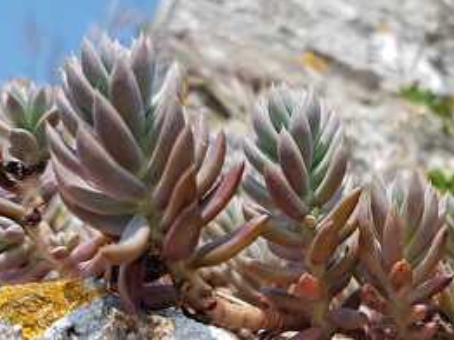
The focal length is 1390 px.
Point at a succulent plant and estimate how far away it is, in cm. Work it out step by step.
Pixel: (142, 176)
Edge pixels: (87, 40), (194, 307)
Size in the image = √((194 − 87)² + (307 − 40)²) = 288 px
Real size ≈ 7.6 cm
Depth = focal length × real size ÷ size in the image = 1390 × 7.6 ÷ 288 = 36.7 cm
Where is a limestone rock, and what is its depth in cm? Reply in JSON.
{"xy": [387, 42], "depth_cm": 112.8}
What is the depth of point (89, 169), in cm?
35.7
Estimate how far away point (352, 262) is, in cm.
38.7
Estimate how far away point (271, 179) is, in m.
0.374
